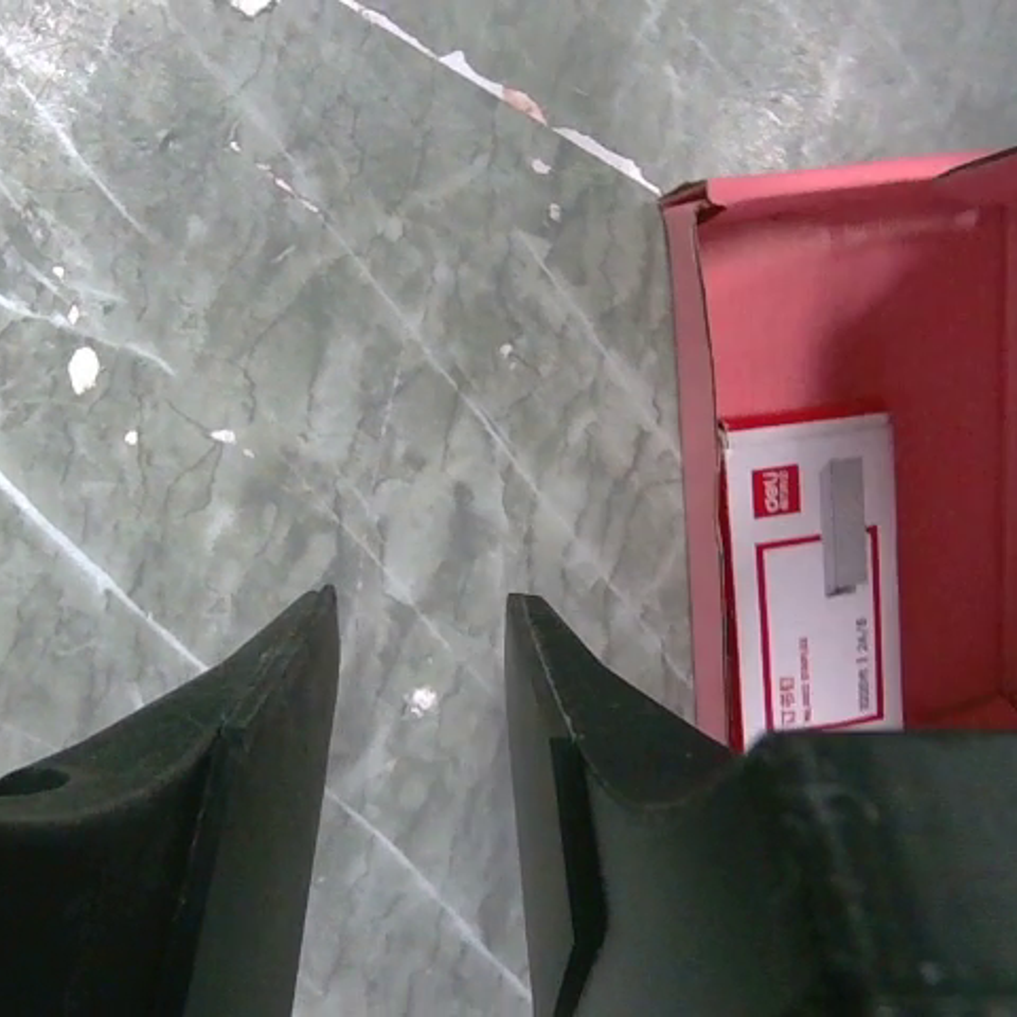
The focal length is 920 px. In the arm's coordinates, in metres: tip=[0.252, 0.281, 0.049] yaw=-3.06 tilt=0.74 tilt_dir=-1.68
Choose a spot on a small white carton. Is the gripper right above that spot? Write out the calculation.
Small white carton: at (812, 471)
Where the gripper would land: (396, 565)
Offset right in the image ≈ 0.085 m
Offset up in the image ≈ 0.019 m
Image right, in the arm's axes = (cos(yaw), sin(yaw)) = (cos(-3.06), sin(-3.06)) = (-0.997, -0.082)
Image up, in the arm's axes = (-sin(yaw), cos(yaw)) = (0.082, -0.997)
Move = offset right × image right + offset up × image up = 0.085 × (-0.997, -0.082) + 0.019 × (0.082, -0.997) = (-0.083, -0.026) m
New position = tip + move = (0.252, 0.281) + (-0.083, -0.026) = (0.169, 0.255) m
Length of the move = √((-0.083)² + (-0.026)²) = 0.087 m
Lined up (within 0.02 m)? 0.087 ≥ 0.02, so no
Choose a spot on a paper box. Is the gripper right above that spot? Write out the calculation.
Paper box: at (960, 291)
Where the gripper would land: (396, 565)
Offset right in the image ≈ 0.122 m
Offset up in the image ≈ 0.056 m
Image right, in the arm's axes = (cos(yaw), sin(yaw)) = (cos(-3.06), sin(-3.06)) = (-0.997, -0.082)
Image up, in the arm's axes = (-sin(yaw), cos(yaw)) = (0.082, -0.997)
Move = offset right × image right + offset up × image up = 0.122 × (-0.997, -0.082) + 0.056 × (0.082, -0.997) = (-0.117, -0.066) m
New position = tip + move = (0.252, 0.281) + (-0.117, -0.066) = (0.135, 0.215) m
Length of the move = √((-0.117)² + (-0.066)²) = 0.134 m
Lined up (within 0.02 m)? 0.134 ≥ 0.02, so no
